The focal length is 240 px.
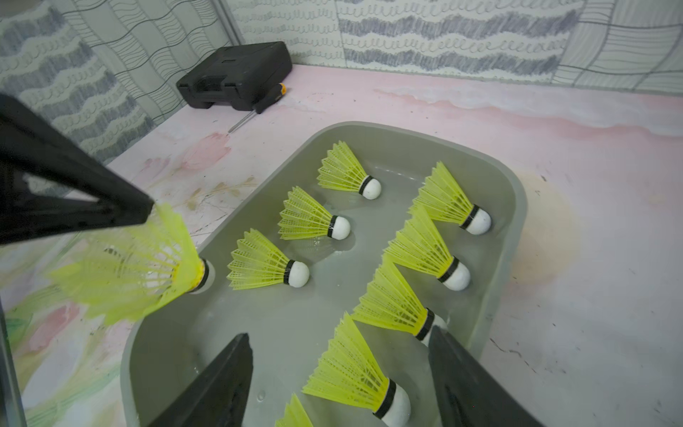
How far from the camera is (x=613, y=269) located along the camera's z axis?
21.7cm

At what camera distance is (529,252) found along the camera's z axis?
9.45 inches

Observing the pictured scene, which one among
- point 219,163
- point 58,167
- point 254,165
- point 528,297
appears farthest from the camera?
point 219,163

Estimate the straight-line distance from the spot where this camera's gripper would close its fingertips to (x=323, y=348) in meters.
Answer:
0.154

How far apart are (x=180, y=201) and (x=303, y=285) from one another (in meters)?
0.293

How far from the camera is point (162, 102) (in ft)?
2.132

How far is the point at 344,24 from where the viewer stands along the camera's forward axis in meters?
0.527

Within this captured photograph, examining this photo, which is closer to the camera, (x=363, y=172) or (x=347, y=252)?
(x=347, y=252)

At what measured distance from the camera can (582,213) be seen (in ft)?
0.822

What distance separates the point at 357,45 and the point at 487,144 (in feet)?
1.231

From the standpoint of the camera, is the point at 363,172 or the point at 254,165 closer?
the point at 363,172

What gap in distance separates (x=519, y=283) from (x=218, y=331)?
312 mm

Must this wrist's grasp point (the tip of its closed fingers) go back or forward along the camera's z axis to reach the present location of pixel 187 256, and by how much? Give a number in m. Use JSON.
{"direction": "forward", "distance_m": 0.061}

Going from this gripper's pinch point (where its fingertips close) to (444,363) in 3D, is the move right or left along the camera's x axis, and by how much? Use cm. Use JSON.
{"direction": "right", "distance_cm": 3.6}

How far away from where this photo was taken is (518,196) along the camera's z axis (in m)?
0.208

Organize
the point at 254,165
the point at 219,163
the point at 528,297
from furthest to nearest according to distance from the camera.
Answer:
1. the point at 219,163
2. the point at 254,165
3. the point at 528,297

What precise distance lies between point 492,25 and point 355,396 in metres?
0.518

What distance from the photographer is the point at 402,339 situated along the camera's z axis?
0.218 m

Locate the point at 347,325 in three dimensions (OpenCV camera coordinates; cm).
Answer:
(0.7, 8.7, 19.2)

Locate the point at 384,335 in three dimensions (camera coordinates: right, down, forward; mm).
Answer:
(43, 111, 223)

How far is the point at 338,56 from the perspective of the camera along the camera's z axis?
0.592 metres

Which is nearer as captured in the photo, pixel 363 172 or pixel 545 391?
pixel 545 391

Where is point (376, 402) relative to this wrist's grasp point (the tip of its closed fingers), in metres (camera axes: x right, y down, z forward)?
(0.028, 0.083, 0.081)

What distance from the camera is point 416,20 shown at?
0.445 m

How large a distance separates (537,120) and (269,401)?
0.461m

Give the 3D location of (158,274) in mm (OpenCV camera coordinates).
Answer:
(-115, 39, 153)

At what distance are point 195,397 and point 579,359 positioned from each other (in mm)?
267
